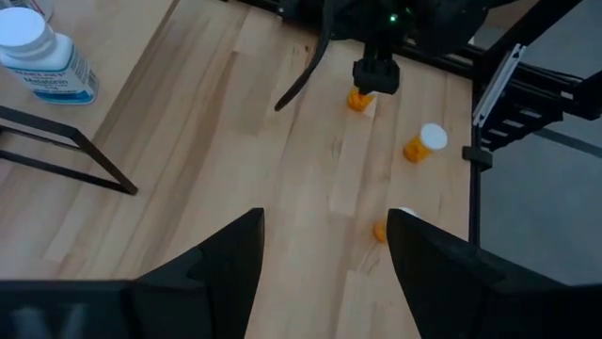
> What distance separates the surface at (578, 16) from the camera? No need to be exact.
227 centimetres.
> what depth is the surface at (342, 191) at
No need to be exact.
49 centimetres.
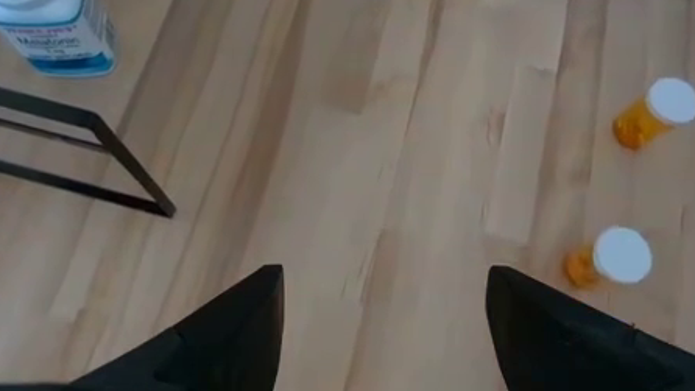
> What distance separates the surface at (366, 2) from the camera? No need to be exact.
53 centimetres.
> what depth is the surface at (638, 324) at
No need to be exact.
45 centimetres.
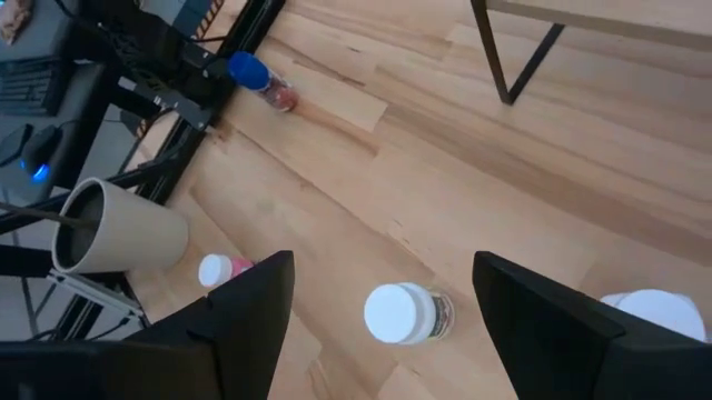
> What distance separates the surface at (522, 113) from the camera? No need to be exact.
36 centimetres.
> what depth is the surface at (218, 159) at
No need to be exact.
59 centimetres.
